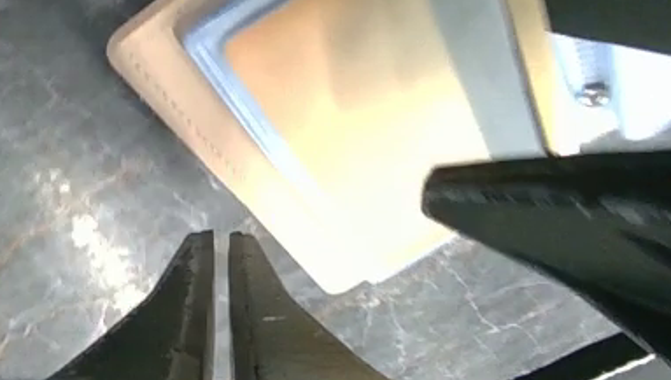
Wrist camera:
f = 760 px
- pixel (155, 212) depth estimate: 16.2 cm.
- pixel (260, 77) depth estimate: 14.0 cm.
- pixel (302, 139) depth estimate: 15.4 cm.
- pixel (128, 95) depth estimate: 13.8 cm.
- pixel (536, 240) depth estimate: 12.3 cm.
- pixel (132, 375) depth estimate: 7.9 cm.
